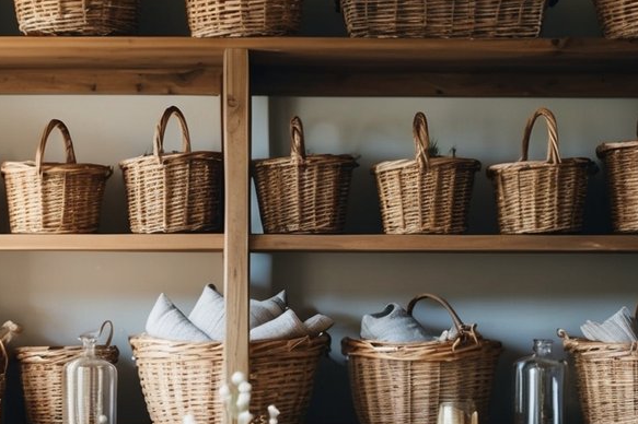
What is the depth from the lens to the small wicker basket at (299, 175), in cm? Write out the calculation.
Edges: (299, 117), (300, 234)
Real span across the view ≈ 32.9 cm
Apparent span = sqrt((300 - 299)^2 + (234 - 117)^2) = 117 px
Focal length ≈ 1250 px
Depth = focal length * real span / apparent span = 1250 * 32.9 / 117 = 351.5 cm
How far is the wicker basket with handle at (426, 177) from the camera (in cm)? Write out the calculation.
Edges: (420, 111), (420, 234)
Real span across the view ≈ 34.5 cm
Apparent span = 234 - 111 = 123 px
Depth = focal length * real span / apparent span = 1250 * 34.5 / 123 = 350.6 cm
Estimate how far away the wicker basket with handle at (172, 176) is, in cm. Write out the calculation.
Edges: (171, 105), (171, 233)
Real span across the view ≈ 36.1 cm
Apparent span = 233 - 105 = 128 px
Depth = focal length * real span / apparent span = 1250 * 36.1 / 128 = 352.5 cm
